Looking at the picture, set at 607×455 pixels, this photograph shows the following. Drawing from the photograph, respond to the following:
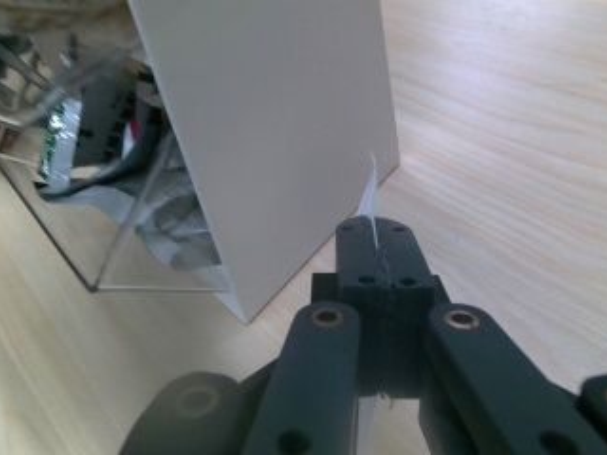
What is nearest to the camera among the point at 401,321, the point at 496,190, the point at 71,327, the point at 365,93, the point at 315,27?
the point at 401,321

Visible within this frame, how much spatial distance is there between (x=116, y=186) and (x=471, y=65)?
0.23 m

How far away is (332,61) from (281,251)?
3.44 inches

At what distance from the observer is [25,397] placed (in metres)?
0.22

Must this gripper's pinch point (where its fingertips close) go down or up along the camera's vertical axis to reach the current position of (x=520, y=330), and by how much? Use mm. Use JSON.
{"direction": "down", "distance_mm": 38}

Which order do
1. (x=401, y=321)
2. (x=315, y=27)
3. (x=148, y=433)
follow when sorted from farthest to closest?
(x=315, y=27) → (x=401, y=321) → (x=148, y=433)

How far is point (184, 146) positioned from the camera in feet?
0.44

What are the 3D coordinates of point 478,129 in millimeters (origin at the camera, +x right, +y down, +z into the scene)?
(104, -58, 237)

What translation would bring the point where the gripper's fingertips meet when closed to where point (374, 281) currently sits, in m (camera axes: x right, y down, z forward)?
(-0.003, 0.004, -0.030)

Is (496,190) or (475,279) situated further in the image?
(496,190)

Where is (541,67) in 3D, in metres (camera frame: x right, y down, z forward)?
(0.152, -0.103, 0.251)

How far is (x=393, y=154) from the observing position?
0.746 ft

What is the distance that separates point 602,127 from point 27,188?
396mm

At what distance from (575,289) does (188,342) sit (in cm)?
18.4

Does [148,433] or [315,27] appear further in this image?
[315,27]

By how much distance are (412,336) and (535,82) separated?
0.23 meters

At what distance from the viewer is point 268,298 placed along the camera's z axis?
207 mm

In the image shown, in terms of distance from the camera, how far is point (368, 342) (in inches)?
3.19

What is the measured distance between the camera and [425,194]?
0.22 meters

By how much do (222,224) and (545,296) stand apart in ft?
0.46

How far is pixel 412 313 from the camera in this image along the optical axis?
7.9 centimetres

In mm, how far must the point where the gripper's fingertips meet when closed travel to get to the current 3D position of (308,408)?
64

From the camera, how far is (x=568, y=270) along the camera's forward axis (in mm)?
176

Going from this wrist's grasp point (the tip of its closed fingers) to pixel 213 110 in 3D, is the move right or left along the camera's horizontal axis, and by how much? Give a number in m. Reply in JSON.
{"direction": "left", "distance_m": 0.046}

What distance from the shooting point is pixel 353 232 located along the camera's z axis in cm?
10.7

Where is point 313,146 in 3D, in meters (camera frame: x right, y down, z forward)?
(0.005, -0.035, 0.179)

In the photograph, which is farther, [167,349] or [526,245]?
[167,349]
